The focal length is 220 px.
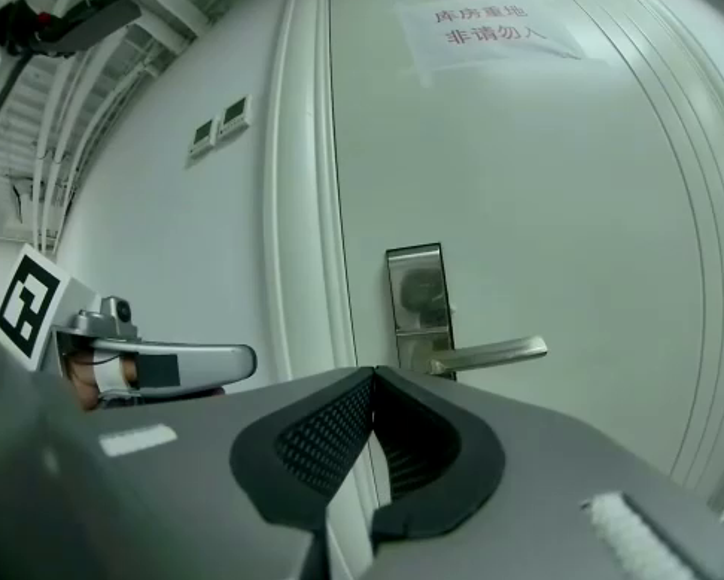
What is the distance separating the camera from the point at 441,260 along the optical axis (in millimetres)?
254

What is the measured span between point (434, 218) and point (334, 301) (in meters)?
0.17

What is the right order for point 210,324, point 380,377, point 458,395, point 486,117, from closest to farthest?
point 458,395 → point 380,377 → point 486,117 → point 210,324

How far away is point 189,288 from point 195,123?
43.1 cm

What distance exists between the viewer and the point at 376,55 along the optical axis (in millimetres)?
263

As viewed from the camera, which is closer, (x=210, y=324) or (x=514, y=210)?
(x=514, y=210)

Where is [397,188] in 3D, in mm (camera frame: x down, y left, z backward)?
(-132, -45, -272)

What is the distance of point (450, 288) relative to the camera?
259 millimetres

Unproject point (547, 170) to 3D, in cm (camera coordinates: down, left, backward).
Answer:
(-14.2, -23.2, -20.3)

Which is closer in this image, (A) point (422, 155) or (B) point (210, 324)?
(A) point (422, 155)

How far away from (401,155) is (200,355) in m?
0.31

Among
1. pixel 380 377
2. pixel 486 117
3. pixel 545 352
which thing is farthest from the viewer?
pixel 486 117

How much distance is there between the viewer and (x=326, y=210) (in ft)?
0.99

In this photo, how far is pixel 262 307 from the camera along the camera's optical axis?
1.140ft

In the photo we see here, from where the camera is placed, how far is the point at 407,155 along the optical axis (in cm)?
26.4

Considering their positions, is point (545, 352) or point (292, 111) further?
point (292, 111)

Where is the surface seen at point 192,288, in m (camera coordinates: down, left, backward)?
(0.006, 0.354, -0.416)

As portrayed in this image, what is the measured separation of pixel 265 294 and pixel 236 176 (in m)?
0.23

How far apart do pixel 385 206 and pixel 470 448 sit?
273 millimetres

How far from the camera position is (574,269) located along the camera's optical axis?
20.4 cm

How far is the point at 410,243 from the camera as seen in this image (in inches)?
10.69

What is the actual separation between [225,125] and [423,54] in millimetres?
418

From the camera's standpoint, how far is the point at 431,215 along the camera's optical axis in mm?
260
